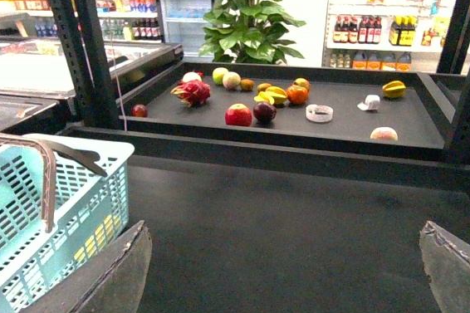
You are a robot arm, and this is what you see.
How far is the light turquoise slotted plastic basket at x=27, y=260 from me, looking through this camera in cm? around 41.2 centimetres
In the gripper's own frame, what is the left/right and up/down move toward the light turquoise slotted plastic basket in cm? left: 28.9 centimetres, down: 25.1 centimetres
